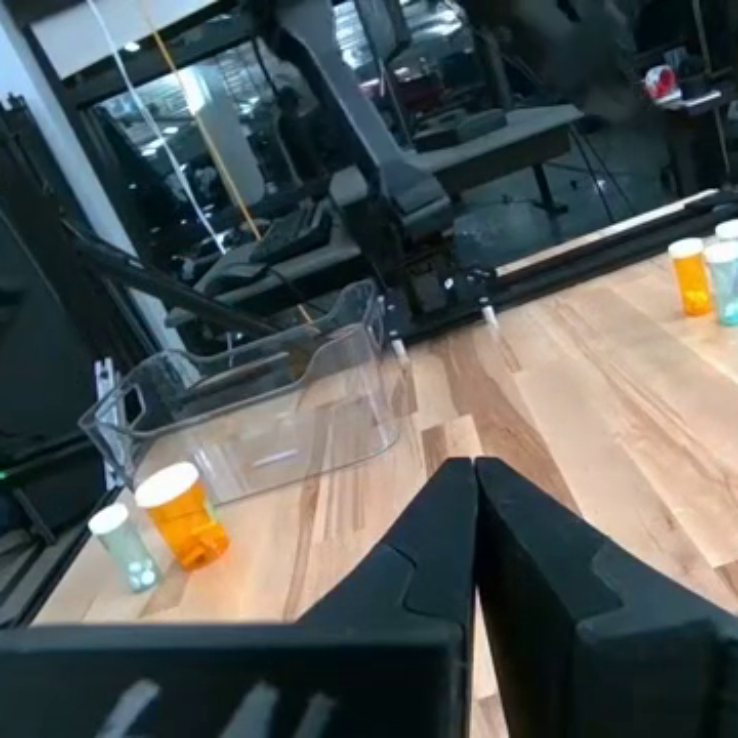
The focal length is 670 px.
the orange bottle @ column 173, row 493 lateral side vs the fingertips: left
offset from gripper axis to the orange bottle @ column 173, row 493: left: 178 mm; down: 183 mm
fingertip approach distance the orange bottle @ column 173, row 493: 296 mm
